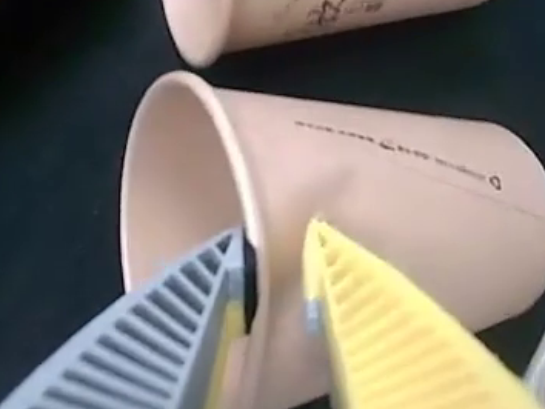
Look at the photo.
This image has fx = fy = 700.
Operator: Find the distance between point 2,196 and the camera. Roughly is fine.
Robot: 18 cm
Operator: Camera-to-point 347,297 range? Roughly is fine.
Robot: 11 cm
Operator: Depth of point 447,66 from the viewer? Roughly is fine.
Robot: 21 cm
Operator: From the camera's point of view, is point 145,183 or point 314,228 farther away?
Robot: point 145,183
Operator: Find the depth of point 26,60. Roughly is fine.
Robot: 19 cm
